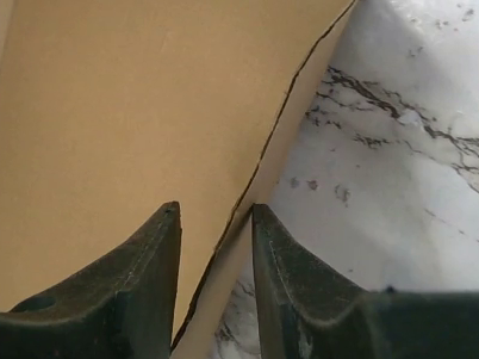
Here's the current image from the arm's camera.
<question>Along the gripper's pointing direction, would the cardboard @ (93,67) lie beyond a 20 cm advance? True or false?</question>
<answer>False</answer>
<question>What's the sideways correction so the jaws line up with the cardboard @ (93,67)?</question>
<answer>Left: 6.0 cm</answer>
